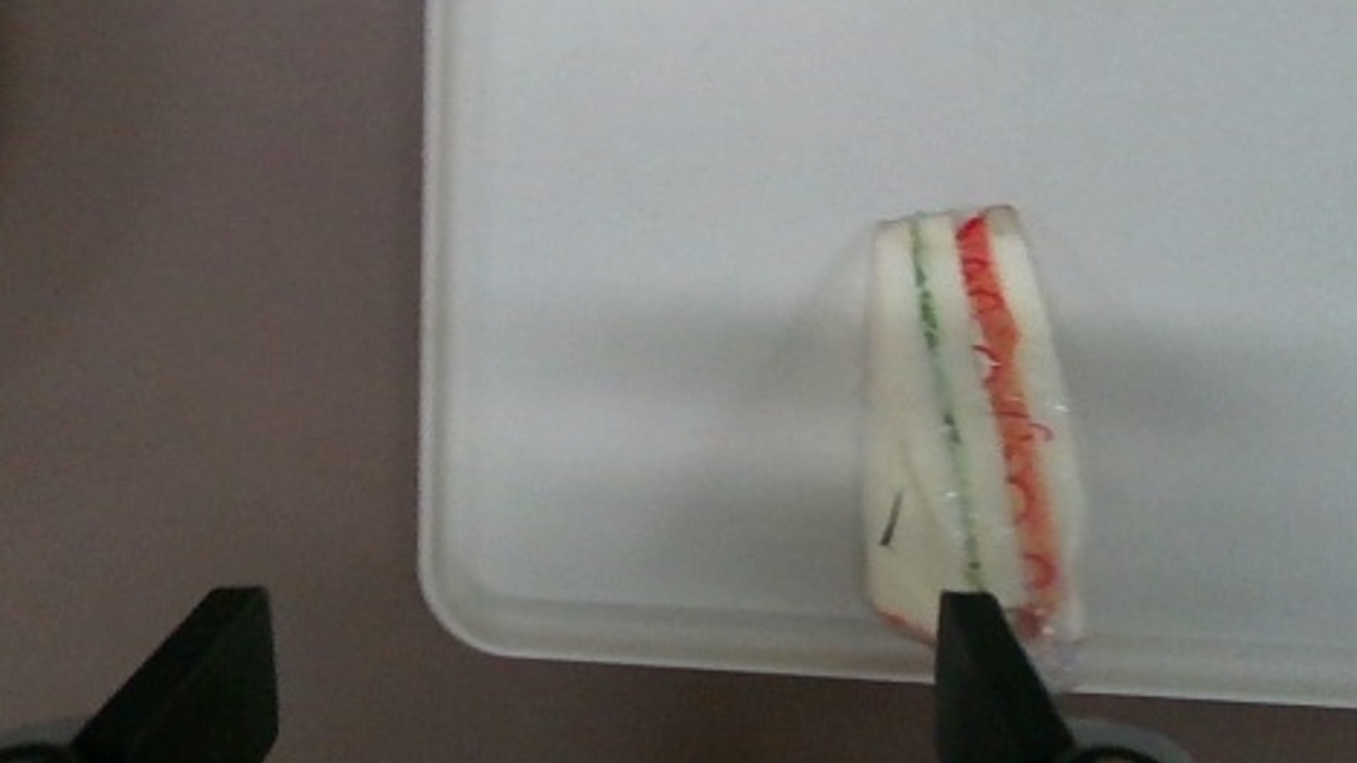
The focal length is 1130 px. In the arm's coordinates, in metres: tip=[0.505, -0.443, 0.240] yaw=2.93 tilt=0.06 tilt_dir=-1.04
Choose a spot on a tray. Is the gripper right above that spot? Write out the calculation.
Tray: pixel (636, 259)
Where the gripper would land: (685, 308)
Gap right in the image ≈ -0.017 m
Gap up in the image ≈ 0.018 m
Image right, in the arm's axes = (cos(yaw), sin(yaw)) = (cos(2.93), sin(2.93)) = (-0.978, 0.210)
Image up, in the arm's axes = (-sin(yaw), cos(yaw)) = (-0.210, -0.978)
Move = gap right × image right + gap up × image up = -0.017 × (-0.978, 0.210) + 0.018 × (-0.210, -0.978) = (0.013, -0.021) m
New position = tip + move = (0.505, -0.443) + (0.013, -0.021) = (0.518, -0.464) m
Distance to move = √(0.013² + (-0.021)²) = 0.025 m
Lined up (within 0.02 m)? 0.025 ≥ 0.02, so no
